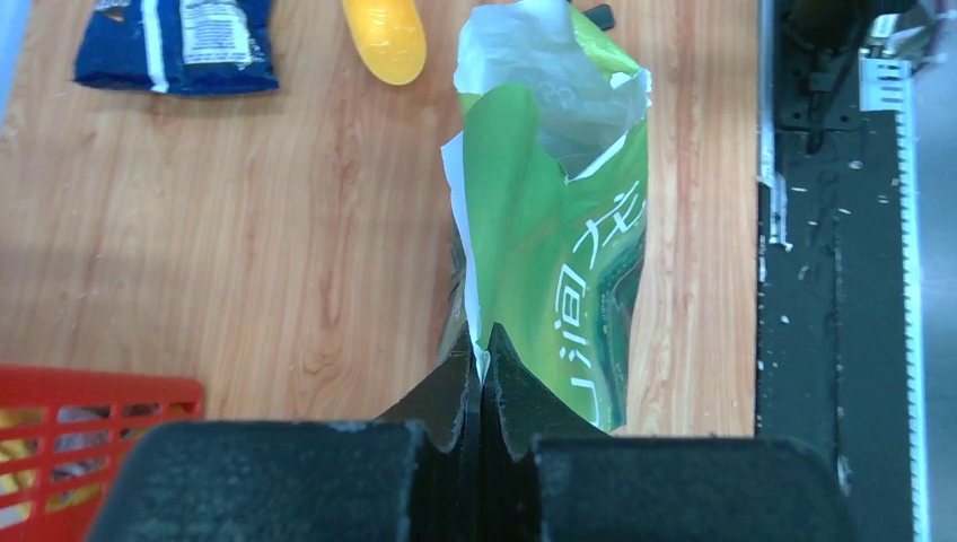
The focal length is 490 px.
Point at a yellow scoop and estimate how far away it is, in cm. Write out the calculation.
Location: (387, 28)
Endpoints: (357, 47), (422, 27)
Size in pixels = sqrt((422 - 357)**2 + (47 - 27)**2) = 68 px
True size ~ 5.8 cm
Distance = focal length * true size / size in pixels = 490 * 5.8 / 68 = 41.8 cm
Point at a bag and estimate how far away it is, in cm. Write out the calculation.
Location: (187, 47)
Endpoints: (79, 47), (271, 47)
Size in pixels = 271 - 79 = 192 px
True size ~ 16.3 cm
Distance = focal length * true size / size in pixels = 490 * 16.3 / 192 = 41.6 cm
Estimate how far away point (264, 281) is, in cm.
43.0
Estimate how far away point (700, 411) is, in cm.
39.9
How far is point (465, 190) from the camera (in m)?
0.13
